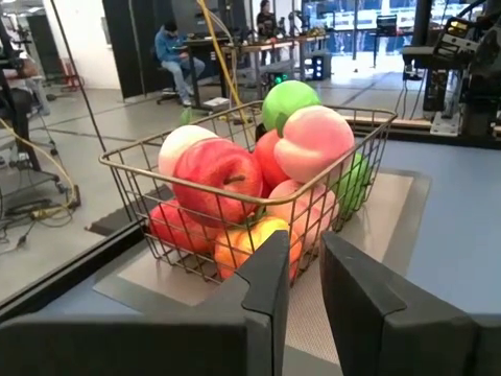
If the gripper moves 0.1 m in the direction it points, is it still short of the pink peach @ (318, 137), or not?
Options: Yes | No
Yes
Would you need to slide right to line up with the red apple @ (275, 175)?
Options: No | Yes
No
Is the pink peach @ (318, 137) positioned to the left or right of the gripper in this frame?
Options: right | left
right
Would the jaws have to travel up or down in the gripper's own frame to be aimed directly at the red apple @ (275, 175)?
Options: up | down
down
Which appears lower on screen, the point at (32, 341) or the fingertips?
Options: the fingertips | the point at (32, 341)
the point at (32, 341)
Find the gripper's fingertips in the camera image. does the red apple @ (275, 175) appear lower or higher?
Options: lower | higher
higher
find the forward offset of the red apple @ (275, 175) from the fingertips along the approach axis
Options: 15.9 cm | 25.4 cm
25.4 cm
